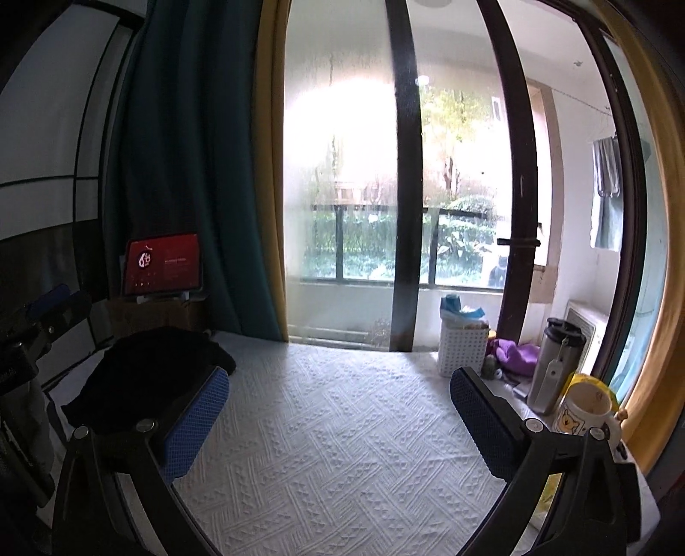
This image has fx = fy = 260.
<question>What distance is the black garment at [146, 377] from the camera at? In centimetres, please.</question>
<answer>40.0</answer>
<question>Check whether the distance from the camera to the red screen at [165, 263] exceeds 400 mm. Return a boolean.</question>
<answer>true</answer>
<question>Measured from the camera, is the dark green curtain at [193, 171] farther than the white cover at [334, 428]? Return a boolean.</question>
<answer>true</answer>
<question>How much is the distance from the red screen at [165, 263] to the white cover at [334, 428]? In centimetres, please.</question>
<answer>57.7</answer>
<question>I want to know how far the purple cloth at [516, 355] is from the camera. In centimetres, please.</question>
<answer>46.9</answer>
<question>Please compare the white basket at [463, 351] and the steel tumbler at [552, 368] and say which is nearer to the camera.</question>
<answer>steel tumbler</answer>
